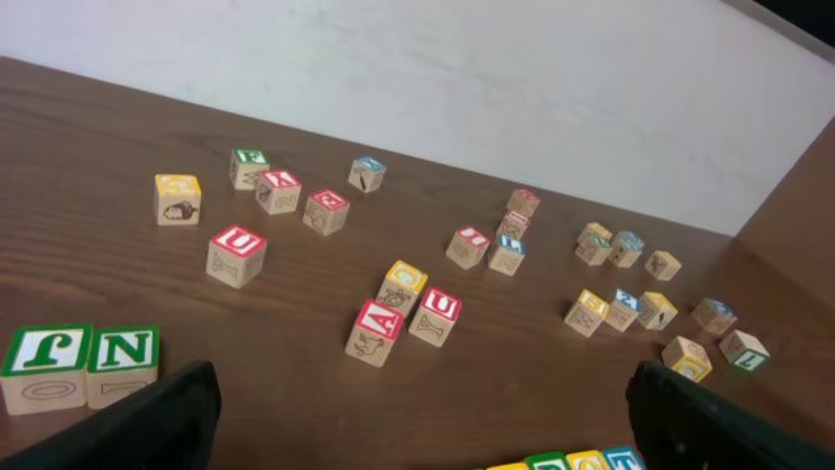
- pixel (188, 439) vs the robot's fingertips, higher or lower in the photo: lower
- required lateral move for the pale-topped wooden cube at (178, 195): left
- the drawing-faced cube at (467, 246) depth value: 17.2 inches
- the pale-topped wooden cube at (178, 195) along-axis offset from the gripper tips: 9.5 inches
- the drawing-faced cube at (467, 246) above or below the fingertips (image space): above
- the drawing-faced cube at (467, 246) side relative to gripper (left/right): right
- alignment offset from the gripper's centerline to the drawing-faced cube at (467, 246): 1.9 inches to the right and 5.1 inches down
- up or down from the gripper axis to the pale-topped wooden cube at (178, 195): down
